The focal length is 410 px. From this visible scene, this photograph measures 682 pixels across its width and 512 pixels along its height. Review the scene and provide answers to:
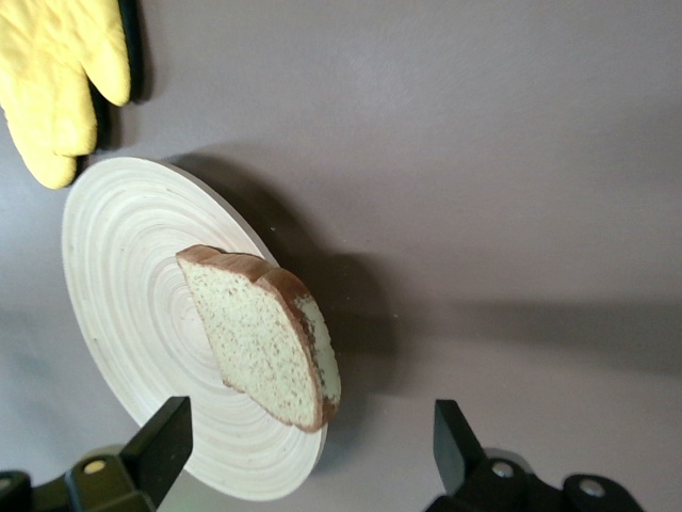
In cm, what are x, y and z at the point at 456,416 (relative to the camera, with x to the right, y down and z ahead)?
(3.6, 5.1, 13.3)

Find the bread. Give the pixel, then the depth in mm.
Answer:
(260,341), 243 mm

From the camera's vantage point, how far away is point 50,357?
0.60 metres

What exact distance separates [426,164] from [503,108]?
0.04 metres

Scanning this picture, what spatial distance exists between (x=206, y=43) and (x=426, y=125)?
0.521ft

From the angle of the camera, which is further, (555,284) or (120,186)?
(120,186)

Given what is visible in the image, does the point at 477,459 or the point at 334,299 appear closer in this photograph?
the point at 477,459

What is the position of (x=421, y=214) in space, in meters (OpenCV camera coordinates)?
(0.042, -0.023, 0.225)

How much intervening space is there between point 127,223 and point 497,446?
316 mm

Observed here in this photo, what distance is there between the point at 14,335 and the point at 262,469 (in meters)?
0.57

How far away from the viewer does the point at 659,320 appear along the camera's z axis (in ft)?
0.60

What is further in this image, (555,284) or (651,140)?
(555,284)

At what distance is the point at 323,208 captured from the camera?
0.26 metres

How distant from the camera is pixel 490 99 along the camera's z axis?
0.19m

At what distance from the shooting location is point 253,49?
24.6cm

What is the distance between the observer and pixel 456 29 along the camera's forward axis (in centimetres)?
18.6

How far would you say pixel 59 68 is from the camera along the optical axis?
0.31 m

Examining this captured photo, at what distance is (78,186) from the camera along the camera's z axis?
12.55 inches
